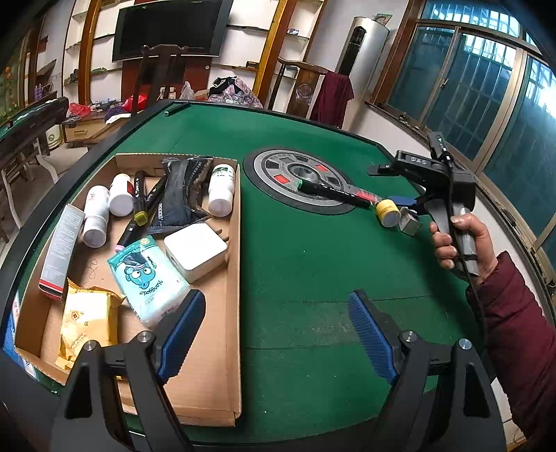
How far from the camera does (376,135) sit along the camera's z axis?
1.689 meters

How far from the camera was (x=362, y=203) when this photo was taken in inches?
14.22

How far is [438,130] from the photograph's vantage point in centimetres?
113.1

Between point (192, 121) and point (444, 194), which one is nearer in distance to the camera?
point (444, 194)

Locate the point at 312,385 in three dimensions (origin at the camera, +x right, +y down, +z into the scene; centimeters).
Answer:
(3.1, 13.0, 14.9)

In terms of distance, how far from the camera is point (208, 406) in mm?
115

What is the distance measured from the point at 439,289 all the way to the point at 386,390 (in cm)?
21.2

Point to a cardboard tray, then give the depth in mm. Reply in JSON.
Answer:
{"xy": [236, 278], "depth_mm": 165}

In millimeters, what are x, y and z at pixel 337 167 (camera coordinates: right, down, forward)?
(141, -154, 464)

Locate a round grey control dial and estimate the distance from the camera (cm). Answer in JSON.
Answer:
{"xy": [299, 177], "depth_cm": 37.5}

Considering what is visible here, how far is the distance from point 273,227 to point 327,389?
0.197m

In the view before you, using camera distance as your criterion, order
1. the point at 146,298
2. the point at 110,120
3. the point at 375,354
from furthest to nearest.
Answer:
the point at 110,120, the point at 146,298, the point at 375,354

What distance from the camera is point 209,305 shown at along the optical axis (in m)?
0.176

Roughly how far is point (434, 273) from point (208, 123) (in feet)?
1.984

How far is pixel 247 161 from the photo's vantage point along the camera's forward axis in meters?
0.374

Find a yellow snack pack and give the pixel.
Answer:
(87, 323)

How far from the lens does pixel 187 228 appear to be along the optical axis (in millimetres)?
197

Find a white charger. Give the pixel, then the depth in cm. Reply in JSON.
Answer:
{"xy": [195, 252], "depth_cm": 18.2}

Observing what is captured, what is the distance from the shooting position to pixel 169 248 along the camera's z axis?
0.175m

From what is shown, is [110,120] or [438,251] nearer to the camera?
[438,251]

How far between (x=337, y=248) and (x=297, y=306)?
4.25 inches

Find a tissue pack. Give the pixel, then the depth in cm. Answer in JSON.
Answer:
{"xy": [149, 282], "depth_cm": 14.9}
